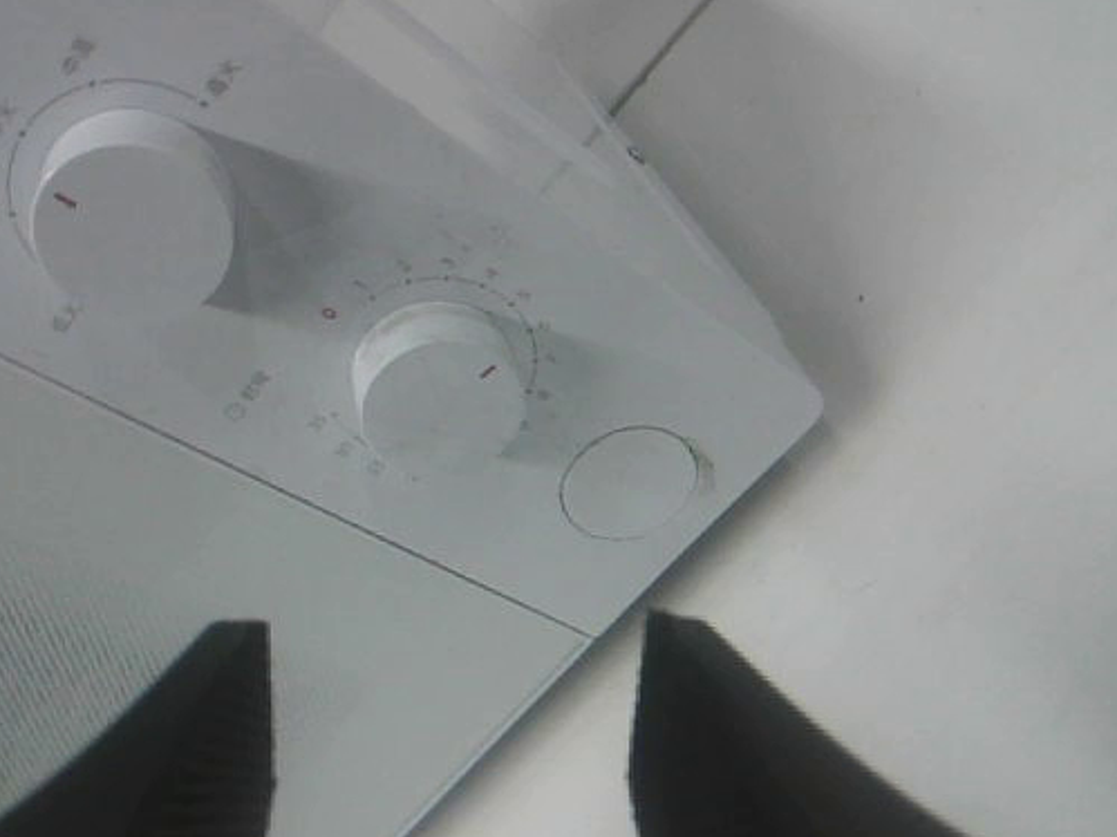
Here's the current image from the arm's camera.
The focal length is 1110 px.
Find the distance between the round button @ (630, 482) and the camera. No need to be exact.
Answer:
28 centimetres.
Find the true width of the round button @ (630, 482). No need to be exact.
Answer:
3 centimetres
